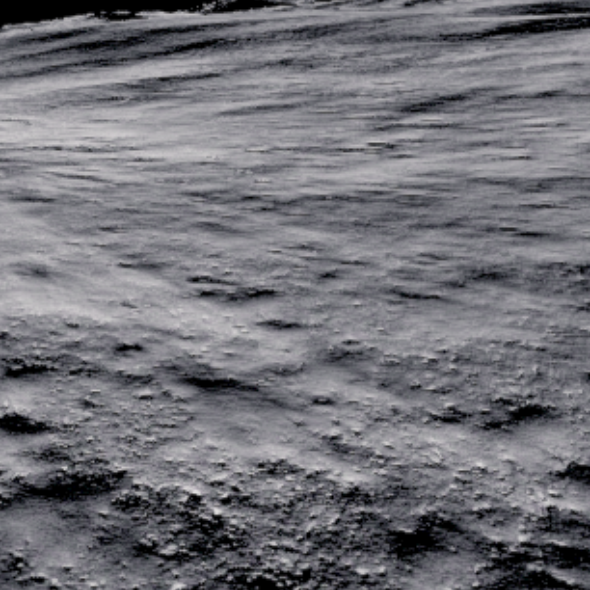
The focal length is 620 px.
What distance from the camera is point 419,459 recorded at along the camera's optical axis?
6.67 metres

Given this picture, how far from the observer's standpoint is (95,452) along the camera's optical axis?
5899mm

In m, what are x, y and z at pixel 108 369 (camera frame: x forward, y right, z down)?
(7.31, -2.32, 0.92)

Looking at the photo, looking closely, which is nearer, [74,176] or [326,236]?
[326,236]

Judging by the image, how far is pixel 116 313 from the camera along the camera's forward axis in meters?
8.67

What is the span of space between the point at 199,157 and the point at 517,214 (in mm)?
9657

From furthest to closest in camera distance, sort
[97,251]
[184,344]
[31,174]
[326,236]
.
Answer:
[31,174]
[326,236]
[97,251]
[184,344]

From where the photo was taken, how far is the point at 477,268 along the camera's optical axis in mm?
11624

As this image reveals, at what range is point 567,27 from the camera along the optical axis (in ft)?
174

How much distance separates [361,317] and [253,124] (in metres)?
18.2

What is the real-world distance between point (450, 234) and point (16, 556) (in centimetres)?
1059

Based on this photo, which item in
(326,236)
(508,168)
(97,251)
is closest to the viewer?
(97,251)

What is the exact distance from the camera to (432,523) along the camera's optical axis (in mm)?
5846

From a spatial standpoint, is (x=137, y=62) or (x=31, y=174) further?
(x=137, y=62)

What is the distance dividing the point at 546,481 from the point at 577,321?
3913 mm

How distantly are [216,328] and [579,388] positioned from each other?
14.9ft

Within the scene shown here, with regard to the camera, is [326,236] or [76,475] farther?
[326,236]

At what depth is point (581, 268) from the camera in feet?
38.6

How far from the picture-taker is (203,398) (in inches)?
279

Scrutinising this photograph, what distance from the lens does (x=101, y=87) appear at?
42945 mm

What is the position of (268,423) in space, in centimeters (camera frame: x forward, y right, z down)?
(684, -33, 142)

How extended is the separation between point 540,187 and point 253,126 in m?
12.5

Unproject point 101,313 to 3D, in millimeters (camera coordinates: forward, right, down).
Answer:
(8582, -2837, 262)
